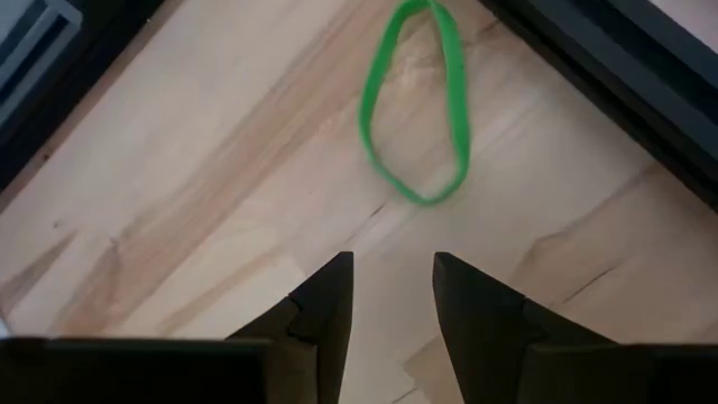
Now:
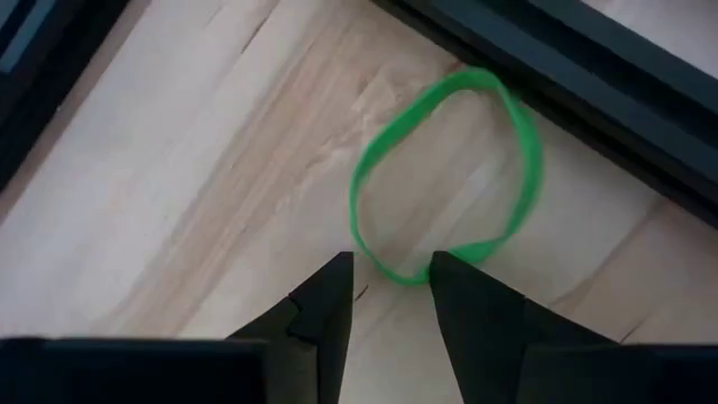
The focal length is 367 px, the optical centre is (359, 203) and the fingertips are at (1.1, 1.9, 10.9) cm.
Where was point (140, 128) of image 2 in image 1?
[215, 49]
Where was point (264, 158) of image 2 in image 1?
[313, 87]
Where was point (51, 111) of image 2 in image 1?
[142, 22]
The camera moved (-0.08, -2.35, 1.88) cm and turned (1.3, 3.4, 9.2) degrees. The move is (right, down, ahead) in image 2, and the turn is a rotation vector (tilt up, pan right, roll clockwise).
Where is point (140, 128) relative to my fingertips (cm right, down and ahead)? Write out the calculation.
Match in image 1: (215, 49)
Lens distortion: small
Corrected for the turn = (215, 49) rotated by (-1.3, -3.4, -9.2) degrees = (168, 82)
Disparity in y = 82 - 128 = -46 px
Pixels from centre = 82 - 203 = -121 px
Depth = (focal length × move down - pixels from centre × move ahead) / disparity = (367 × (-2.35) - (-121) × 1.88) / (-46) = (-862.45 - (-227.48)) / (-46) = -634.97 / (-46) = 13.8 cm
Right of the camera = (x - centre x) × depth / focal length = (140 - 359) × 13.8 / 367 = -8.2 cm
Down from the camera = (y - centre y) × depth / focal length = (128 - 203) × 13.8 / 367 = -2.8 cm
Offset = (right, down, depth) - fingertips = (-8.2, -2.8, 13.8) - (1.1, 1.9, 10.9) = (-9.3, -4.7, 2.9) cm
Between the fingers? no
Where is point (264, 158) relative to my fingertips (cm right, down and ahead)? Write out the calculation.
Match in image 1: (313, 87)
Lens distortion: small
Corrected for the turn = (313, 87) rotated by (-1.3, -3.4, -9.2) degrees = (274, 105)
Disparity in y = 105 - 158 = -53 px
Pixels from centre = 105 - 203 = -98 px
Depth = (focal length × move down - pixels from centre × move ahead) / disparity = (367 × (-2.35) - (-98) × 1.88) / (-53) = (-862.45 - (-184.24)) / (-53) = -678.21 / (-53) = 12.8 cm
Right of the camera = (x - centre x) × depth / focal length = (264 - 359) × 12.8 / 367 = -3.3 cm
Down from the camera = (y - centre y) × depth / focal length = (158 - 203) × 12.8 / 367 = -1.6 cm
Offset = (right, down, depth) - fingertips = (-3.3, -1.6, 12.8) - (1.1, 1.9, 10.9) = (-4.4, -3.5, 1.9) cm
Between the fingers? no
